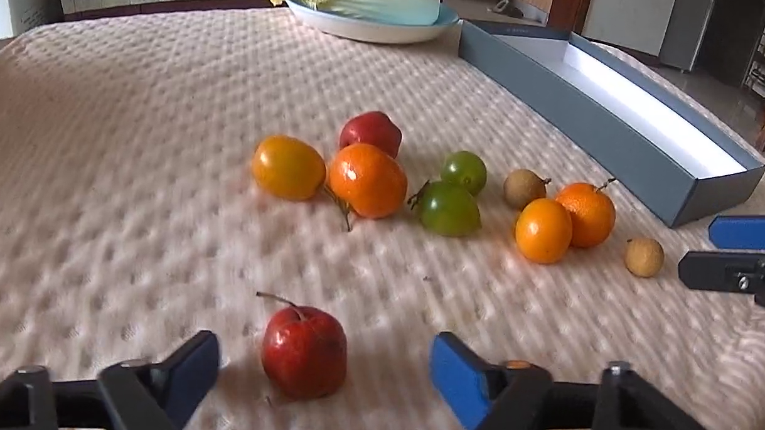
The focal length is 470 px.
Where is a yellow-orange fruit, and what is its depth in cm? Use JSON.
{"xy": [288, 167], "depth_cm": 23.4}
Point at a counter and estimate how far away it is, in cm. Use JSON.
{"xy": [75, 213], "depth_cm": 22.2}
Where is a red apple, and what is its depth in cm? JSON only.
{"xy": [304, 352], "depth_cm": 14.6}
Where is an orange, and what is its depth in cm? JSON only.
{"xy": [366, 179], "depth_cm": 22.0}
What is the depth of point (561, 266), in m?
0.224
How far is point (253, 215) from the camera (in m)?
0.233
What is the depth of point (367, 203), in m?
0.225
